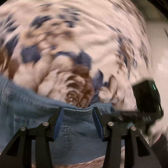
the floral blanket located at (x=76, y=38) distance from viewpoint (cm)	17.4
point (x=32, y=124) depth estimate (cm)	11.0
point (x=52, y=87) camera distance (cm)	15.5
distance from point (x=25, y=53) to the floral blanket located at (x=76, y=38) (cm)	12.3
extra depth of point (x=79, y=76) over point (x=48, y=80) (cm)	3.5
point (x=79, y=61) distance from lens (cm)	18.2
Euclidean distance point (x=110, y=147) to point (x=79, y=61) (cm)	17.4
